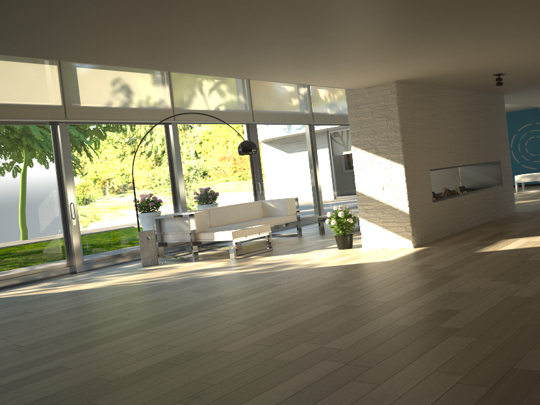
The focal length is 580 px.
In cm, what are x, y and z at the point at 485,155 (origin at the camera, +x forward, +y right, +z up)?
(856, 325, 71)

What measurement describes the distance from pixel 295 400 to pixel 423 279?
2576 millimetres

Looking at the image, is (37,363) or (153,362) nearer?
(153,362)

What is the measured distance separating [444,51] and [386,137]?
1.72 meters

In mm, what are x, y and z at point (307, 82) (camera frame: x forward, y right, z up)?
(6076, 393, 1268)

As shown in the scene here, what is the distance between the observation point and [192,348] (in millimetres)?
3534

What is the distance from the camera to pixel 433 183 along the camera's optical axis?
16.1 m

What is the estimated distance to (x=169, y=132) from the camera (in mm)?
9318

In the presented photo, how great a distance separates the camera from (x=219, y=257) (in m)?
8.01

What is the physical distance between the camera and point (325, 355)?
308 centimetres

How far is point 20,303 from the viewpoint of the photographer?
6.01m

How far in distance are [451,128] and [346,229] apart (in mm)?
2060

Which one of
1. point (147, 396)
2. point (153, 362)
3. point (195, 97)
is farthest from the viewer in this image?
point (195, 97)

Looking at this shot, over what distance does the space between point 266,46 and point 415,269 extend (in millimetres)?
2472

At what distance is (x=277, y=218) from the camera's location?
9.25 metres

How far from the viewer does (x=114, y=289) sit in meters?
6.21

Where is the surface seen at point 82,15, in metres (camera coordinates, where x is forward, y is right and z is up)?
(3.11, -1.00, 1.01)

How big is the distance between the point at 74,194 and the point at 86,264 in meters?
0.98

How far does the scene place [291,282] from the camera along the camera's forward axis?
17.7 feet

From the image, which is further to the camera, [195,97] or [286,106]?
[286,106]

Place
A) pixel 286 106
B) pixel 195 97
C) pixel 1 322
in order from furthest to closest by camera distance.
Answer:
pixel 286 106 → pixel 195 97 → pixel 1 322

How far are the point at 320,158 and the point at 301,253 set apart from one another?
5392 millimetres

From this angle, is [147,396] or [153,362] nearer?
[147,396]
